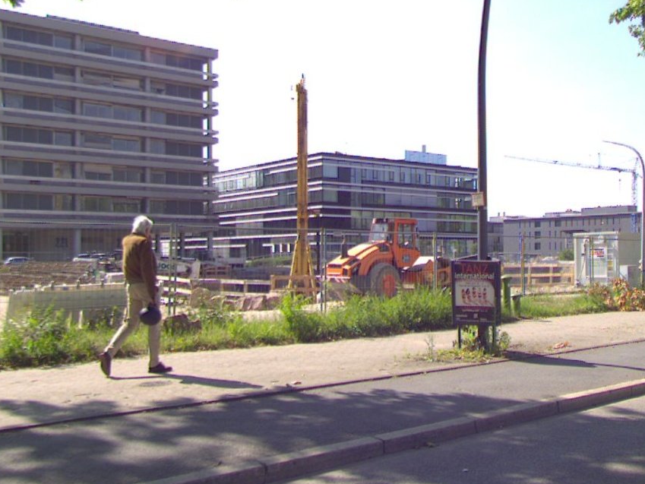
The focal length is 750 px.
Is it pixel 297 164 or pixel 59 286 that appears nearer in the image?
pixel 59 286

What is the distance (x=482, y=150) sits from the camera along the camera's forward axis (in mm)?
11056

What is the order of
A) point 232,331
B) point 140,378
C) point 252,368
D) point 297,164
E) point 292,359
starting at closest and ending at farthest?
point 140,378, point 252,368, point 292,359, point 232,331, point 297,164

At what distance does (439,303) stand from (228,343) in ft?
16.0

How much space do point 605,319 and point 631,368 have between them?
6.75 m

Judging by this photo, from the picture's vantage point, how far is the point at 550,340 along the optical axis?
12.2 metres

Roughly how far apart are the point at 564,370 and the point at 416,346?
8.98 ft

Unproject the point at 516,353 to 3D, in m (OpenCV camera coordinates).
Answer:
(2.80, 1.54, 10.63)

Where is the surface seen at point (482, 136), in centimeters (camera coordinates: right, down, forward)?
(238, -151, 1108)

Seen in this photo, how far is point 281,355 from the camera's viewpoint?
10.5 meters

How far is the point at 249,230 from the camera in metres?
14.4

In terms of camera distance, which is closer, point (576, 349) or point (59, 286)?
point (576, 349)

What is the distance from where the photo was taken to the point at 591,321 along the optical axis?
1562cm

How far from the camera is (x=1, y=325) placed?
10.8 metres

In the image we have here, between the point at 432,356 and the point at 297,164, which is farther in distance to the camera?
the point at 297,164

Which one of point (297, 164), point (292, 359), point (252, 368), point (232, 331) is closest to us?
point (252, 368)

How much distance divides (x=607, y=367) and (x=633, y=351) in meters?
1.66

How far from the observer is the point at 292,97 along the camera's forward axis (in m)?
68.1

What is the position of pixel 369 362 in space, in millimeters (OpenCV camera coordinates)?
(636, 1544, 9965)

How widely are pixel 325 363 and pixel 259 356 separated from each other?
1058 mm

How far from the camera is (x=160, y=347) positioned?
9332 mm

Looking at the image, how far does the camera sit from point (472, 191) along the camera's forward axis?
11149mm

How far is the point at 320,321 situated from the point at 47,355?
474 centimetres
